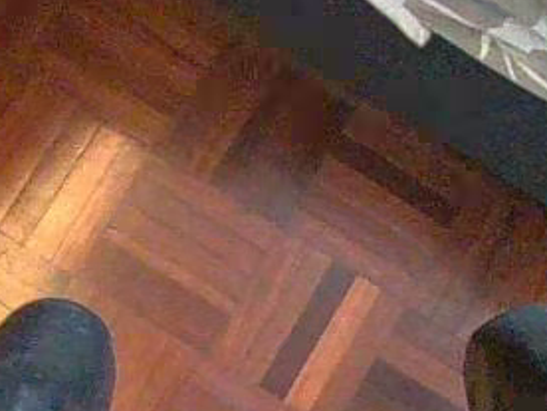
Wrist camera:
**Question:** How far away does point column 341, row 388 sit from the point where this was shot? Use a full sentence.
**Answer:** In this image, the depth of point column 341, row 388 is roughly 67.0 cm.

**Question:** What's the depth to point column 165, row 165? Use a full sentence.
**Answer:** The camera is separated from point column 165, row 165 by 67.7 cm.

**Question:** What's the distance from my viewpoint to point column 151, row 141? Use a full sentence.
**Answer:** Point column 151, row 141 has a depth from the camera of 67.9 cm.

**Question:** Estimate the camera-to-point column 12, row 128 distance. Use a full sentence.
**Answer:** From where the picture was taken, point column 12, row 128 is about 66.3 cm away.

